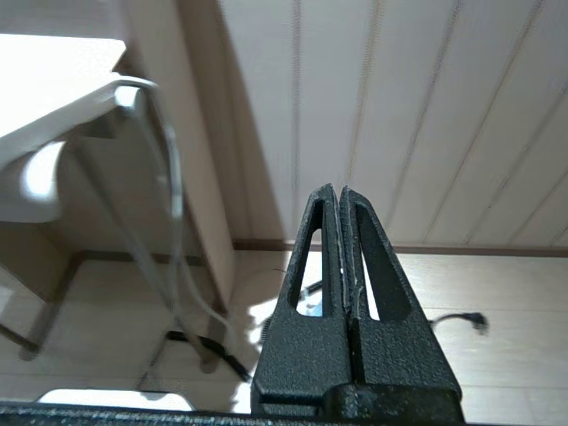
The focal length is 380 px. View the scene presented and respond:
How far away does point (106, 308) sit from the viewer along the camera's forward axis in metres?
1.03

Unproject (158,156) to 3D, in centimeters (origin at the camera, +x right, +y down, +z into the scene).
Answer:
(-17.0, -7.7, 53.3)

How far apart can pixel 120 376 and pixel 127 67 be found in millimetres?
754

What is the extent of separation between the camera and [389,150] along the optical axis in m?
0.82

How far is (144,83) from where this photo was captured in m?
0.43

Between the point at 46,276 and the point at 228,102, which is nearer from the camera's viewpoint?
the point at 228,102

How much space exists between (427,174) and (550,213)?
381 mm

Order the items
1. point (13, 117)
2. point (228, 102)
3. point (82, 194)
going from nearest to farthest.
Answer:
point (13, 117) → point (228, 102) → point (82, 194)

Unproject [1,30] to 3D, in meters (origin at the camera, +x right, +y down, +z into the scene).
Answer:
(-0.334, -0.216, 0.470)

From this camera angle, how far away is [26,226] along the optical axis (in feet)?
3.13

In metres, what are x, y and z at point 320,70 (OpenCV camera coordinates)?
(0.067, -0.254, 0.680)

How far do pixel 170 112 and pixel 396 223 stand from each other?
680 mm

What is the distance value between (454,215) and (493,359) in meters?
0.38

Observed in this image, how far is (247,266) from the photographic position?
1121mm

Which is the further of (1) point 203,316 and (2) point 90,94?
(1) point 203,316

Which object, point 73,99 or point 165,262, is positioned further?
point 165,262

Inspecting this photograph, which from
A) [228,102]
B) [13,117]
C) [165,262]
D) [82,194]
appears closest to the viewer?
[13,117]

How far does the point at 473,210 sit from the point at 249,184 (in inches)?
22.57

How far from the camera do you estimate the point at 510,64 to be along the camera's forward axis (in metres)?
0.64

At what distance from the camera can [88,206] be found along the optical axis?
96.7cm

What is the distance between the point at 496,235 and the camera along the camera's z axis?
1043mm

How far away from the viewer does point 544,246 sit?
1.07 m

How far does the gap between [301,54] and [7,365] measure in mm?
989
